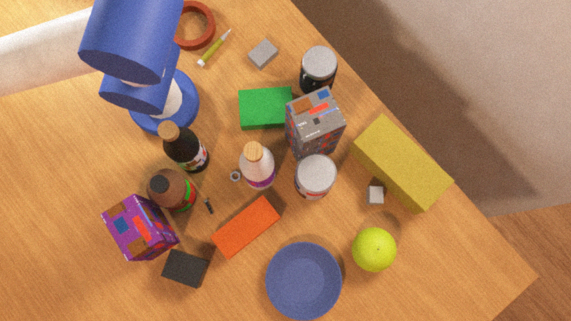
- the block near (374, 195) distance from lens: 918 millimeters.
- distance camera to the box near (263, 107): 953 millimeters.
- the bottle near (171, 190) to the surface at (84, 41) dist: 303 millimeters.
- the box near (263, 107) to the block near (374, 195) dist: 275 millimeters.
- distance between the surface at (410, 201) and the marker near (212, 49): 499 millimeters.
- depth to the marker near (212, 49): 999 millimeters.
